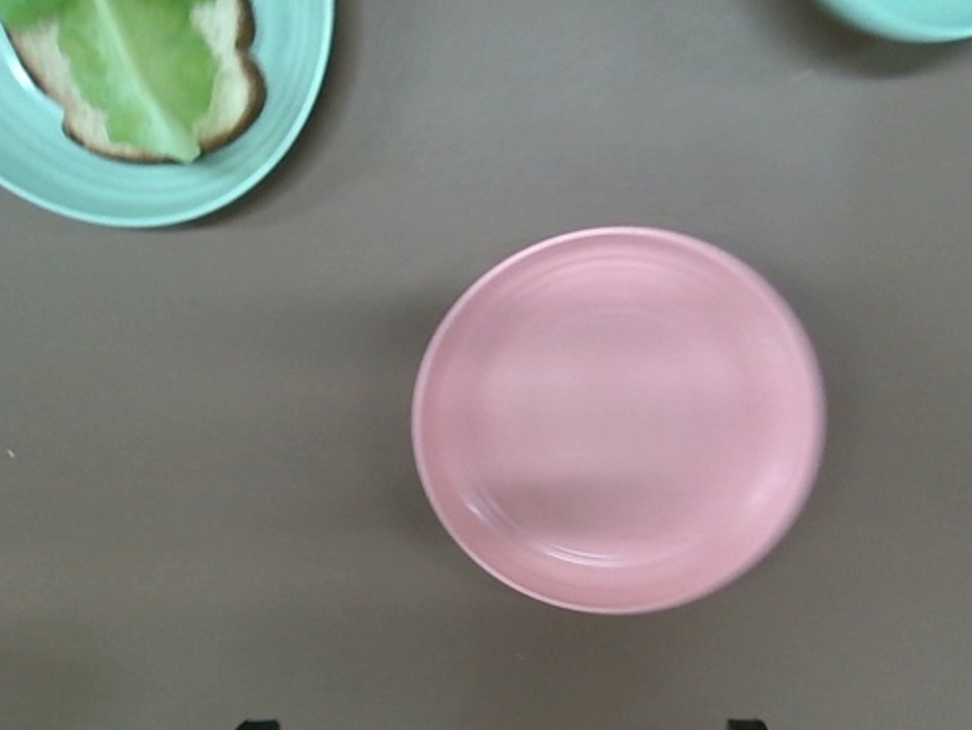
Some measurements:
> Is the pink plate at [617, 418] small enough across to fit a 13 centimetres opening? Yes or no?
No.
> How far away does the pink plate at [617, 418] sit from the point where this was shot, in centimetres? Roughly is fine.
About 39 centimetres.
